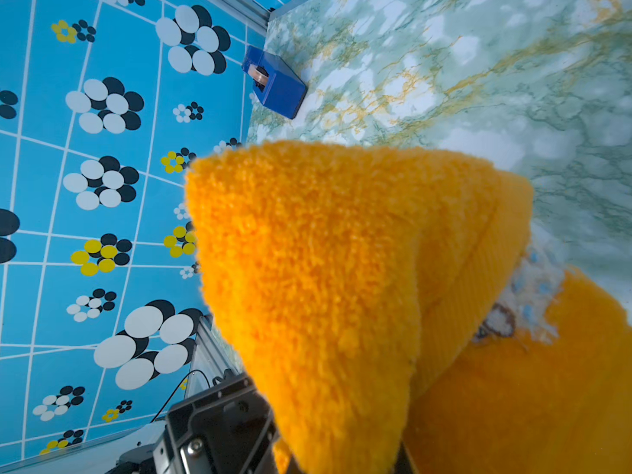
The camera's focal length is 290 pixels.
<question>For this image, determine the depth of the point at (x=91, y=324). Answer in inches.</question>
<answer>About 26.4 inches.</answer>
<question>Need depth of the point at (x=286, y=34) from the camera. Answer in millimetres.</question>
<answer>About 594 millimetres.</answer>
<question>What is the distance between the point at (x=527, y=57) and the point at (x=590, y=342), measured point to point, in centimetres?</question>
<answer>About 27.2 centimetres.</answer>
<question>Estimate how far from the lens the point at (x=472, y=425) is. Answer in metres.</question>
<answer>About 0.077 metres.</answer>
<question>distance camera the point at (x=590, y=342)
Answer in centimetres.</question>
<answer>About 8.3 centimetres.</answer>
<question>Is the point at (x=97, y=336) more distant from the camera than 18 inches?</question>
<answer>Yes.</answer>
